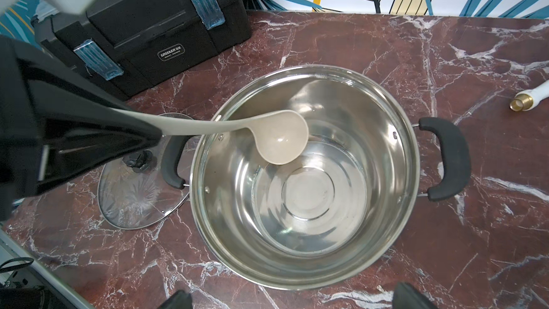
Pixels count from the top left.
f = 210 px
Does the end effector need a leftward or rightward shift to align with the spoon? In this image, the spoon sits on the gripper's left.
Tell me how much farther the gripper must advance to line up with the stainless-steel pot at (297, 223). Along where the gripper points, the separation between its tips and the stainless-steel pot is 0.200 m.
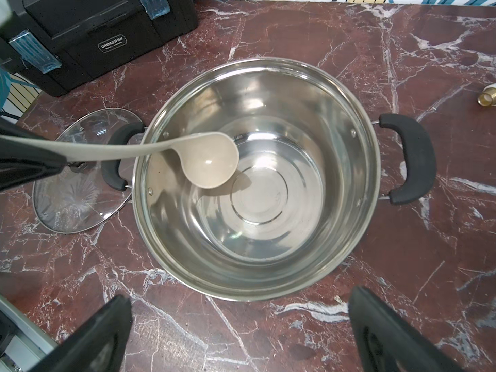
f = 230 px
Does the end effector need a leftward or rightward shift to align with the stainless-steel pot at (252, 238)? In this image, the stainless-steel pot sits on the gripper's right.
Tell me how much farther the gripper must advance to line up with the stainless-steel pot. Along where the gripper points, the separation between its tips and the stainless-steel pot is 0.185 m.
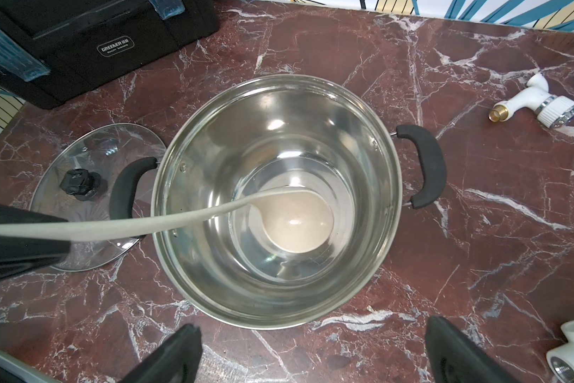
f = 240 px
Does the end effector need a leftward or rightward shift to align with the pot at (285, 130)? In this image, the pot at (285, 130) sits on the gripper's left.
Tell me how much farther the gripper must advance to line up with the pot at (285, 130). Along where the gripper points, the separation between its tips and the pot at (285, 130) is 0.275 m.
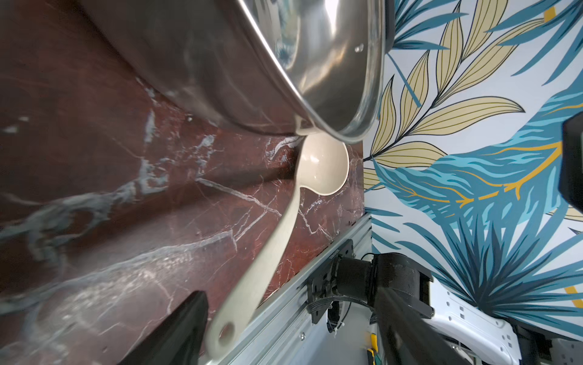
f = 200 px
Does the end effector need a leftward or rightward shift to align with the spoon? In this image, the spoon sits on the gripper's right.
Tell me how much farther the gripper must advance to line up with the spoon. Along where the gripper points, the separation between its tips and the spoon is 0.231 m.
